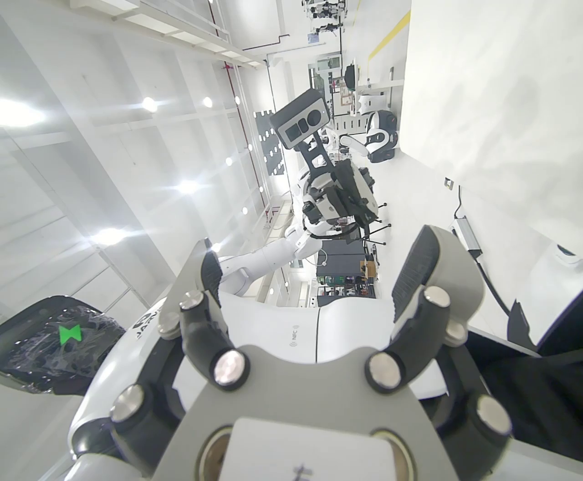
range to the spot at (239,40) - 6.16 m
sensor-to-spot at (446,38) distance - 0.36 m
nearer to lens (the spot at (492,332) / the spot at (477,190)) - the spot at (477,190)
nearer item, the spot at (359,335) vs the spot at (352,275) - the spot at (359,335)
